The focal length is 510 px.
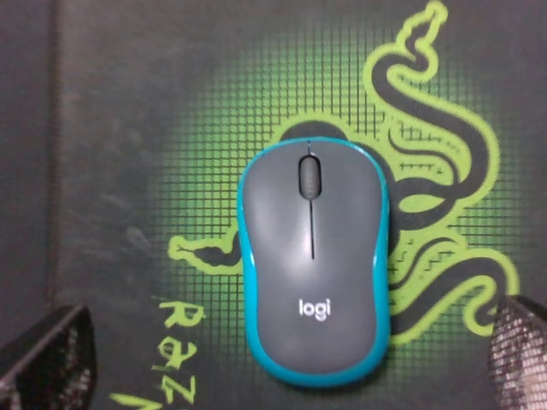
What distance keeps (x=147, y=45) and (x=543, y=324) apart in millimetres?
187

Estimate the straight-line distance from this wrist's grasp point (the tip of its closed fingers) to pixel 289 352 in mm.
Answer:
62

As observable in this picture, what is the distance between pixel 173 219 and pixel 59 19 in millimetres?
102

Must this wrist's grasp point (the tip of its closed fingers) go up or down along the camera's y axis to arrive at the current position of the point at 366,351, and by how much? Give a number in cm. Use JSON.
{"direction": "down", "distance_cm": 1.9}

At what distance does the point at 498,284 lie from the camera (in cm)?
20.5

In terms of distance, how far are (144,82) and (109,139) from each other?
0.029m

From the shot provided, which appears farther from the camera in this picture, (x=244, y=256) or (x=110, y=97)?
(x=110, y=97)

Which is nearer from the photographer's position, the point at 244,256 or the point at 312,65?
the point at 244,256

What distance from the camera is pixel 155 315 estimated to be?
0.709 ft

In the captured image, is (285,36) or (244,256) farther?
(285,36)

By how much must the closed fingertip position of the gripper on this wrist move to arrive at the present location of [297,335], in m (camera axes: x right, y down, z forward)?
(0.004, 0.013, 0.058)

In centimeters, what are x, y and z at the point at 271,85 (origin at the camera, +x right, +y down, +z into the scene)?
(0.0, -5.2, 21.8)

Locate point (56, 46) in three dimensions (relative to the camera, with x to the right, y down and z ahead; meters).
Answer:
(-0.094, -0.071, 0.228)

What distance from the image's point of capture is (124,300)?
21.7cm

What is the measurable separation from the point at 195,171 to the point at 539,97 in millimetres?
143

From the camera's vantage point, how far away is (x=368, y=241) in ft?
0.598

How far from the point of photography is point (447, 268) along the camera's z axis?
0.206m

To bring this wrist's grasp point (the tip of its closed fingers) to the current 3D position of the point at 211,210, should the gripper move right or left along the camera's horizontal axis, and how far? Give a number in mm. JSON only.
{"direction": "left", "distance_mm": 30}

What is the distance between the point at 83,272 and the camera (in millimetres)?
220

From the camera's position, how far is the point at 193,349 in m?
0.213

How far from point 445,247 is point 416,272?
0.60 inches

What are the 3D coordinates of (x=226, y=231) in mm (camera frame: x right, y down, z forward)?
(-19, 10, 216)

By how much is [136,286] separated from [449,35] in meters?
0.166

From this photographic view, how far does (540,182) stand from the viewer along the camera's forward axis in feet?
0.676

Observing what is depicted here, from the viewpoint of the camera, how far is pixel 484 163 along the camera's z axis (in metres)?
0.208
